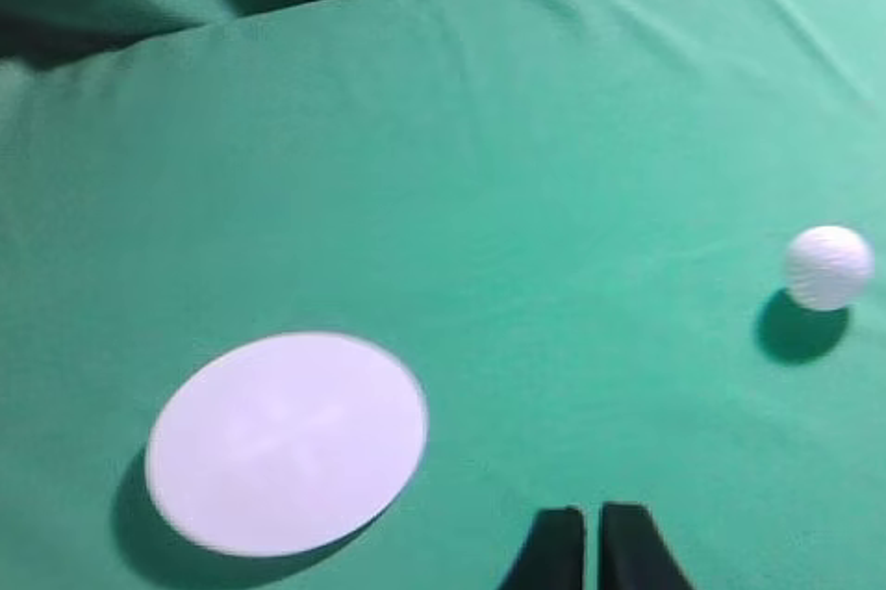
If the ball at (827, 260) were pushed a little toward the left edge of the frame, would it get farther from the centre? no
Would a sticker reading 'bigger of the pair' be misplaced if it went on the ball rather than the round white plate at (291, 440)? yes
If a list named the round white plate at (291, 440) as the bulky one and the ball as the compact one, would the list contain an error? no
